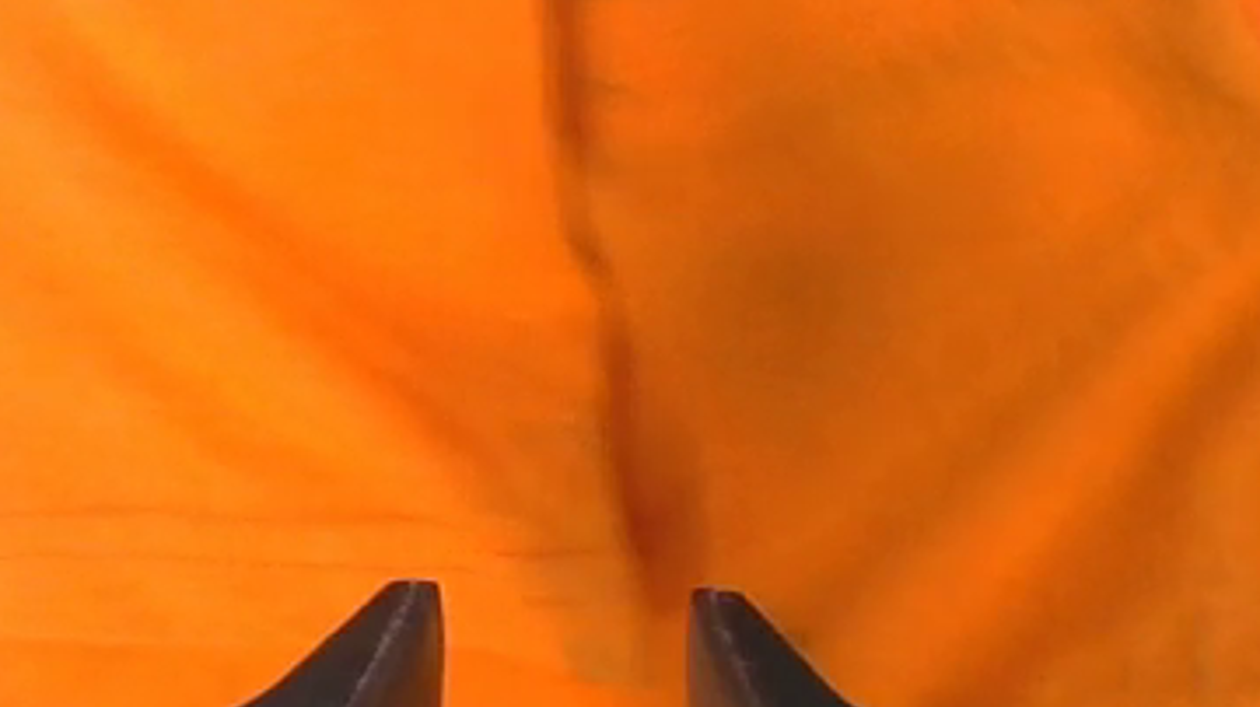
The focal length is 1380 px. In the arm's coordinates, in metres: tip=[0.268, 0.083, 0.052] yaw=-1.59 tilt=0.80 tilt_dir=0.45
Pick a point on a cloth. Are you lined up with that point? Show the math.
Cloth: at (152, 141)
Going straight down, the gripper lands at: (700, 541)
Offset right in the picture ≈ -0.087 m
Offset up in the picture ≈ 0.055 m
Picture right, in the arm's axes = (cos(yaw), sin(yaw)) = (cos(-1.59), sin(-1.59)) = (-0.019, -1.000)
Picture up, in the arm's axes = (-sin(yaw), cos(yaw)) = (1.000, -0.019)
Move = offset right · picture right + offset up · picture up = -0.087 · (-0.019, -1.000) + 0.055 · (1.000, -0.019) = (0.057, 0.086) m
Target = tip + move = (0.268, 0.083) + (0.057, 0.086) = (0.325, 0.169) m
Distance to move = √(0.057² + 0.086²) = 0.103 m
Lined up (within 0.02 m)? 0.103 ≥ 0.02, so no
